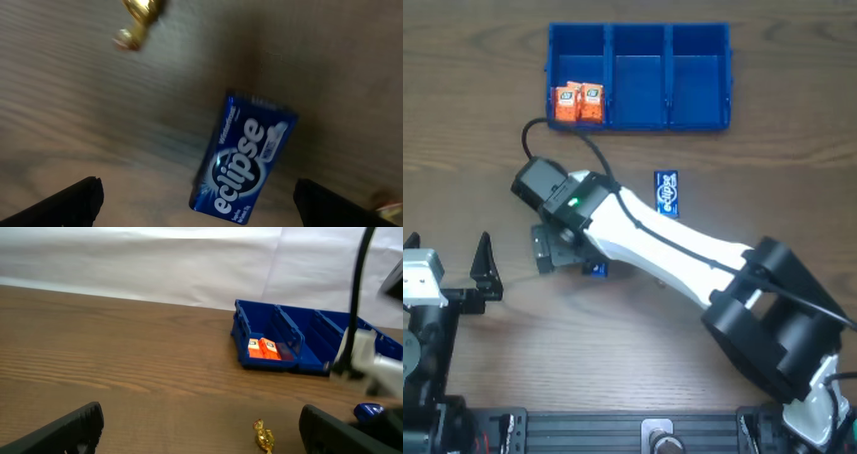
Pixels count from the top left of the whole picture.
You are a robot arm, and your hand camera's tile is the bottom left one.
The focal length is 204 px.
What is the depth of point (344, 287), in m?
0.58
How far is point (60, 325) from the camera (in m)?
0.43
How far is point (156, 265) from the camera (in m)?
0.55
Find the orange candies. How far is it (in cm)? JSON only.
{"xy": [264, 348], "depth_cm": 40.9}
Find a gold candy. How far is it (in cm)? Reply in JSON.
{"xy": [263, 435], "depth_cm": 26.7}
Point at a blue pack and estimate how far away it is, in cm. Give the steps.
Position in the image: (369, 410)
Edge pixels: (355, 416), (377, 403)
Apparent span = sqrt((377 - 355)^2 + (416 - 403)^2) = 26 px
Actual span ≈ 3.9 cm
Distance = focal length * actual span / apparent span = 204 * 3.9 / 26 = 30.6 cm
